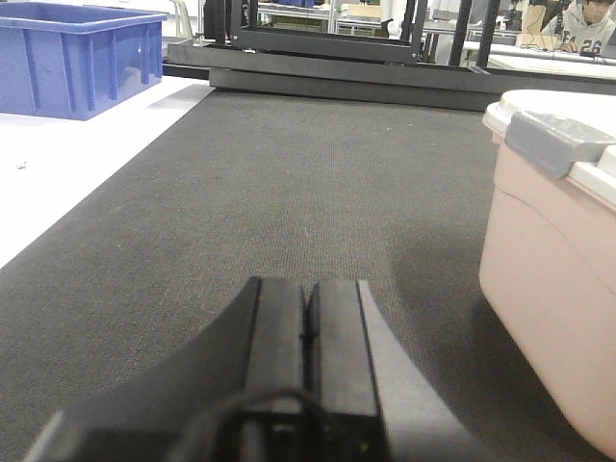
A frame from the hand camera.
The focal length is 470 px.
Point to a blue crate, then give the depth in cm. (71, 58), 74.7 centimetres
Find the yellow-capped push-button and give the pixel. I can't find the yellow-capped push-button in this picture.
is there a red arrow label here No.
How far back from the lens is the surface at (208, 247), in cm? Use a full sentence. Looking through the camera, the surface at (208, 247) is about 40.9 centimetres away.
